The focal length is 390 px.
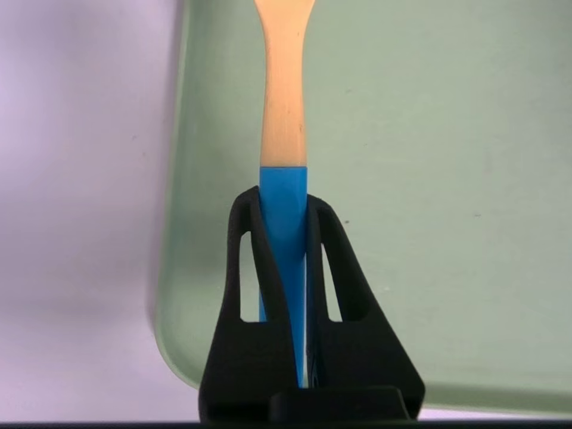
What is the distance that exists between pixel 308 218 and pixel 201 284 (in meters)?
0.082

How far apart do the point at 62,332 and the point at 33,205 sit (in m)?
0.064

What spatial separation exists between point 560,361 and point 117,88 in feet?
0.880

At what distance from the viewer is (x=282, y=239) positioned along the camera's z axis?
0.131 m

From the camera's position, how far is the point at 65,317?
0.179 meters

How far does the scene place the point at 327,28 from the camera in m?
0.193

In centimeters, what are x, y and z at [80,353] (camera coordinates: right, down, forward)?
(-10.2, 6.9, 18.0)

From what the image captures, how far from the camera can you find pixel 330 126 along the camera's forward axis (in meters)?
0.195

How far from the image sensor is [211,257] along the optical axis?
0.614 feet

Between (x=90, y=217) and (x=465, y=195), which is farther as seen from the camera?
(x=465, y=195)

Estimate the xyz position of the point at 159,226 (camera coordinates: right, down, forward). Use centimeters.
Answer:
(-6.2, 0.6, 18.5)

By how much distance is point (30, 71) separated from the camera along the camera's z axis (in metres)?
0.174

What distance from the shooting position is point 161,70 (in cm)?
18.3

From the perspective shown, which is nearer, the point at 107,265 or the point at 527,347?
the point at 107,265

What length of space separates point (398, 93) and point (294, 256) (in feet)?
0.376

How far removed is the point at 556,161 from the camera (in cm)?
21.2

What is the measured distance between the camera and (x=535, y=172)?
0.692 feet

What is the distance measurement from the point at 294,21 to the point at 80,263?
0.477 feet

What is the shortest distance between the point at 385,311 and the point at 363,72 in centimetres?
12.1

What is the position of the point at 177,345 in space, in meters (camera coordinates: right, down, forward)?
(-0.054, 0.065, 0.186)

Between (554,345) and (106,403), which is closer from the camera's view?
(106,403)
